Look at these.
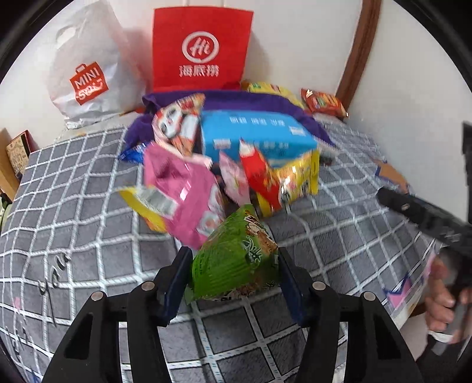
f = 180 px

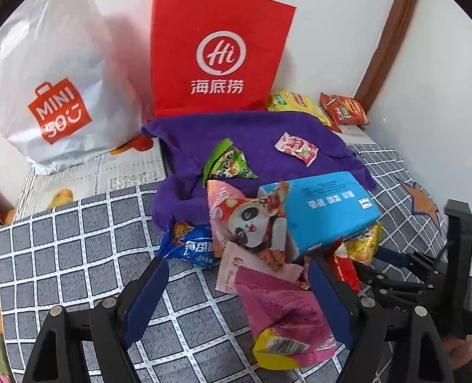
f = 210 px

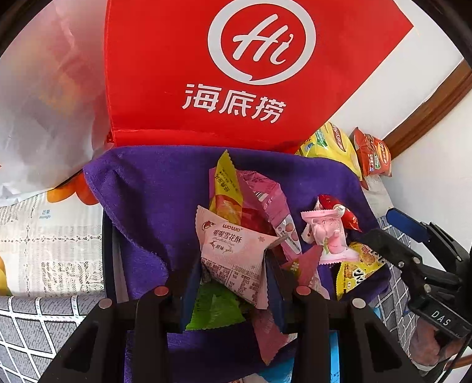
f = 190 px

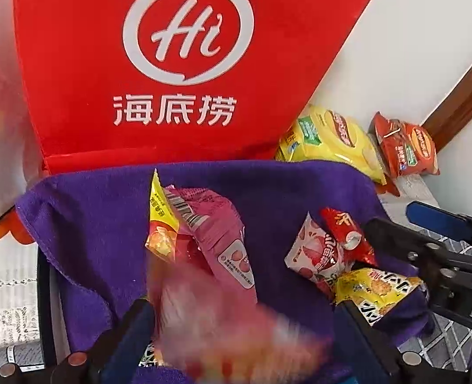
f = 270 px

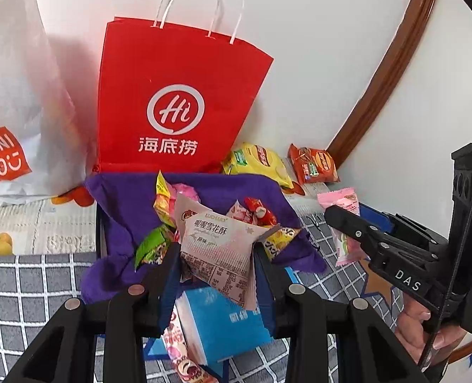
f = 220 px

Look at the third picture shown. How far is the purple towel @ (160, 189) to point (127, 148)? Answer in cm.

5.2

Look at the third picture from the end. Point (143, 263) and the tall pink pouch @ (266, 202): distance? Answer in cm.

11.0

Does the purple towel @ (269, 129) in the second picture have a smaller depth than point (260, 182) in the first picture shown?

No.

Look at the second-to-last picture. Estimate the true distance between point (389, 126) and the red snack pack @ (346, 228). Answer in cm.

30.1

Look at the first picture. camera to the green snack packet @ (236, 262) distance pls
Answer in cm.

8.3

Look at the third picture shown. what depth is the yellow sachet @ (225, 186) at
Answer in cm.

14.2

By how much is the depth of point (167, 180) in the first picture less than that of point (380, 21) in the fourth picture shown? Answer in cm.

13.3

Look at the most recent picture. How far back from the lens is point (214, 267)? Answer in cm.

10.5

